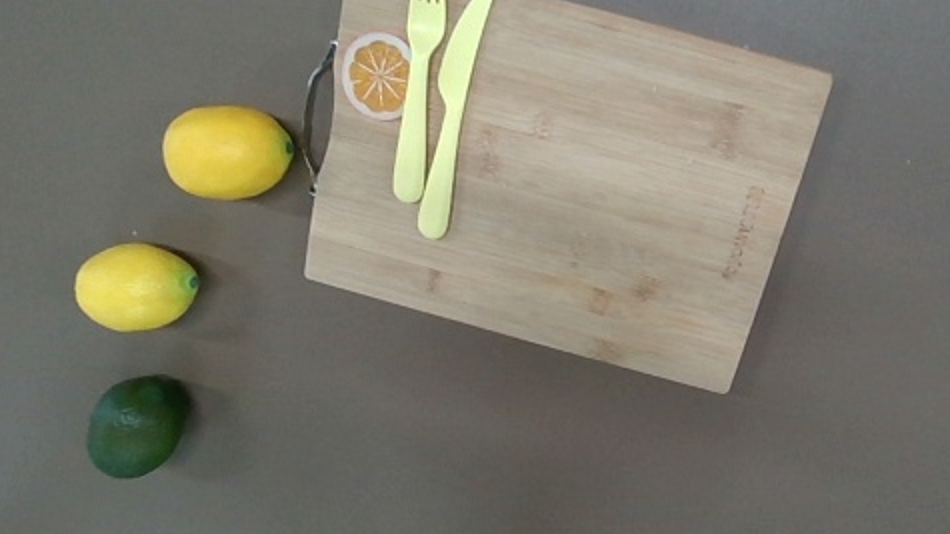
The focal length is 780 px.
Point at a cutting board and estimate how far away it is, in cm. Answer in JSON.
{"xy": [587, 175], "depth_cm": 53.8}
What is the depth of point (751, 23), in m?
0.51
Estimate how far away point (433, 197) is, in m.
0.55
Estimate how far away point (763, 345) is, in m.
0.57
